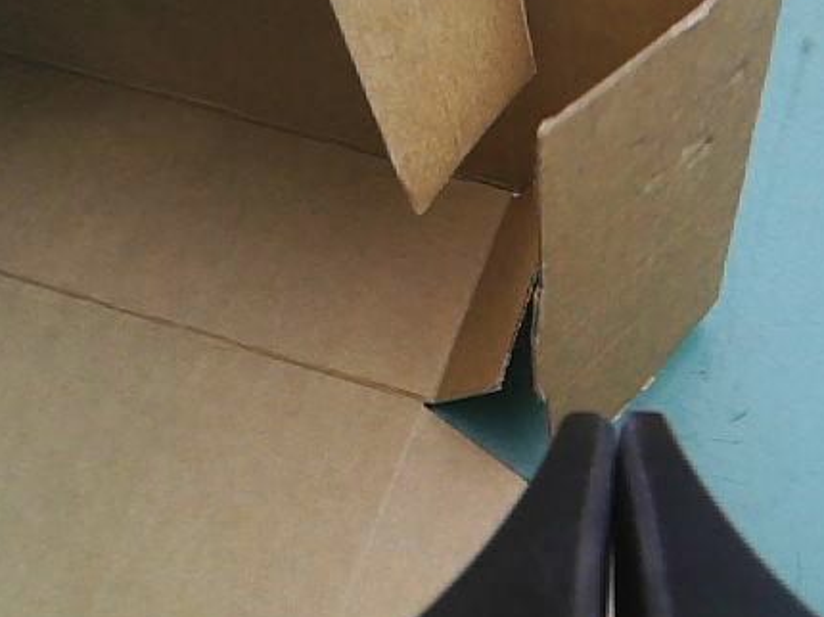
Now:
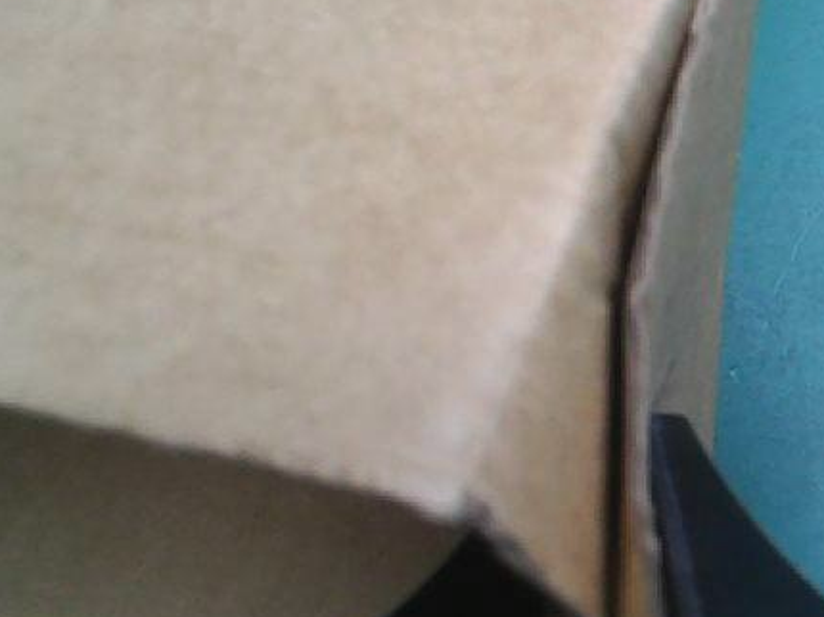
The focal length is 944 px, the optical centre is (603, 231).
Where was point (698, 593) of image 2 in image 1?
on the gripper
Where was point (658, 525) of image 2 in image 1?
on the gripper
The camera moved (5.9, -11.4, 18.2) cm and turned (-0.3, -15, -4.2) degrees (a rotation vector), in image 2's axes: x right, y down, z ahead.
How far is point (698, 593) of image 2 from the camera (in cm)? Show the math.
Match in image 1: it moves with the camera, so can't triangulate
Depth by eye ≈ 7.9 cm
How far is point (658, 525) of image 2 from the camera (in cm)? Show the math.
Match in image 1: it moves with the camera, so can't triangulate
Depth by eye ≈ 9.2 cm
